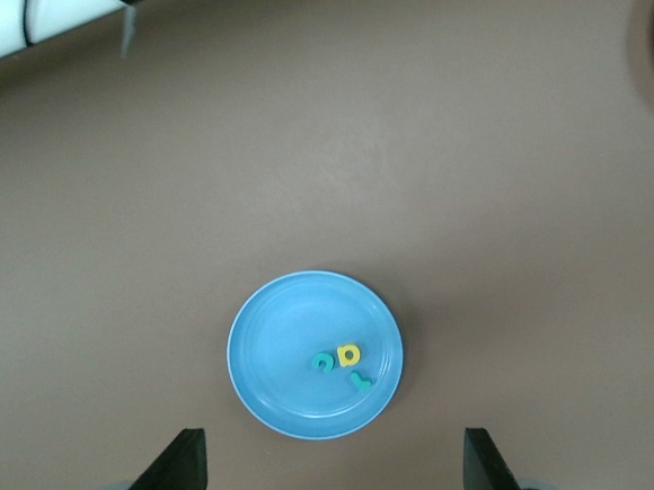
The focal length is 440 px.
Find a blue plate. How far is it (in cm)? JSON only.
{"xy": [309, 312], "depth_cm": 50.4}
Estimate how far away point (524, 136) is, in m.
0.49
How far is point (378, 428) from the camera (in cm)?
52.6
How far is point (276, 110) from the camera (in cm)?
48.1
